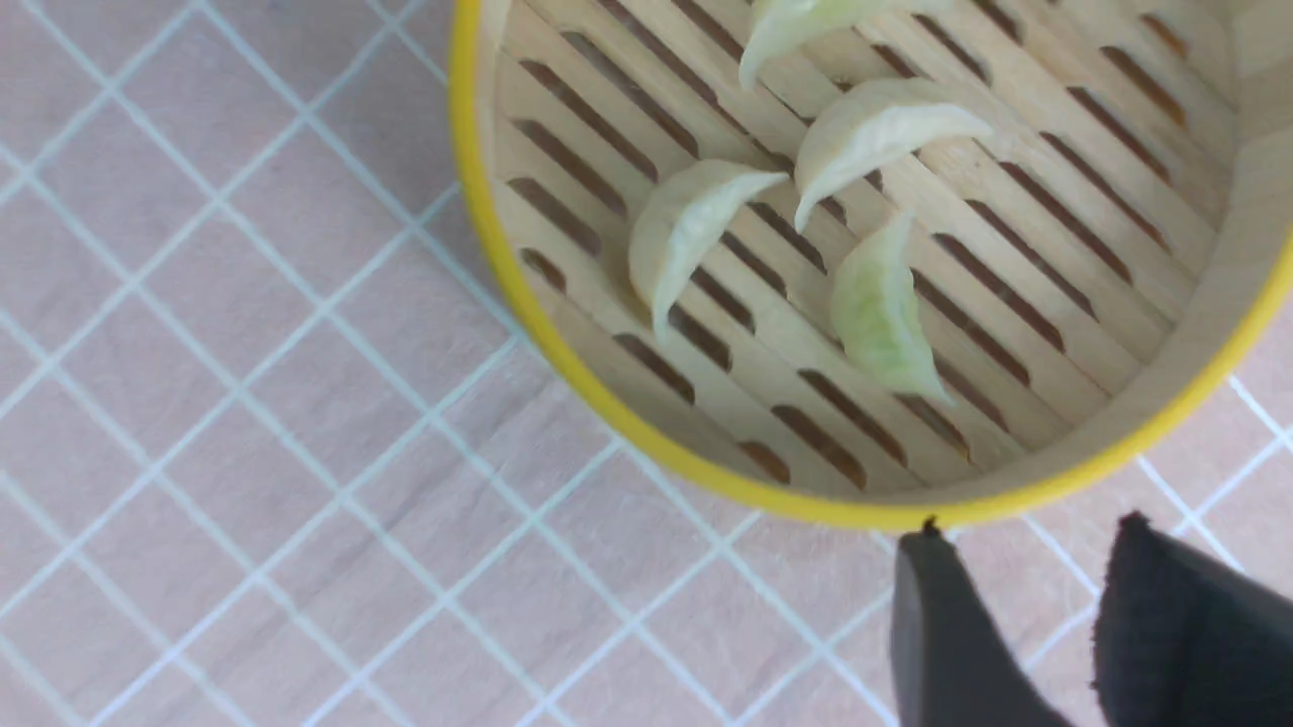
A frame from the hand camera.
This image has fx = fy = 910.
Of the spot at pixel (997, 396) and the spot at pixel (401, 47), the spot at pixel (997, 396) is higher.
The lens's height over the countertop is 12in.
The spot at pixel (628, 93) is 1in above the countertop.
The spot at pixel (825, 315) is 1in above the countertop.
